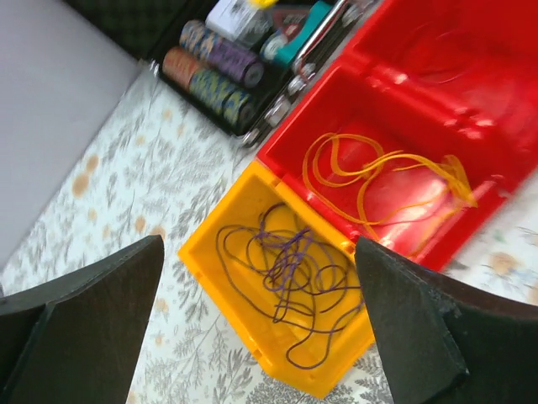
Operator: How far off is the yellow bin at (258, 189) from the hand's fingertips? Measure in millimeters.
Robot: 180
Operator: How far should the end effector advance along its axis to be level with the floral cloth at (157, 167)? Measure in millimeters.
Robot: 260
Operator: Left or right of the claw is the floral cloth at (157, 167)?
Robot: left
